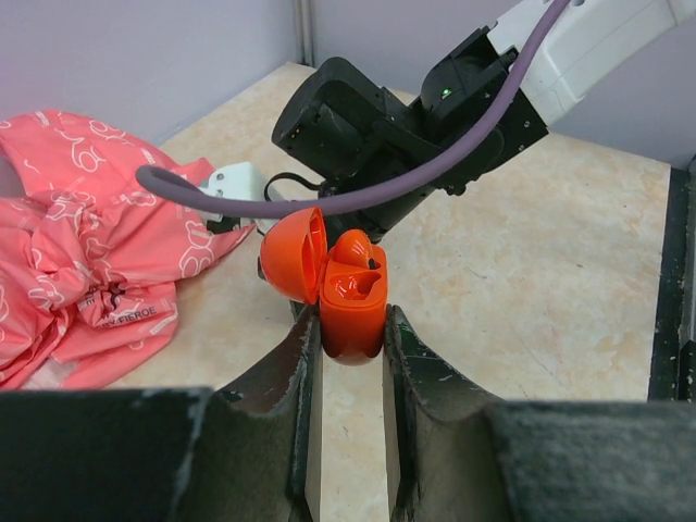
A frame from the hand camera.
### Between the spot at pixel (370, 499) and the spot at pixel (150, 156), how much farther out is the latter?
The spot at pixel (150, 156) is 6in farther back.

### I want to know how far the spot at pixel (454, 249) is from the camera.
It's about 20in away.

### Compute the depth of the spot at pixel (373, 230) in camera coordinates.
Roughly 13in.

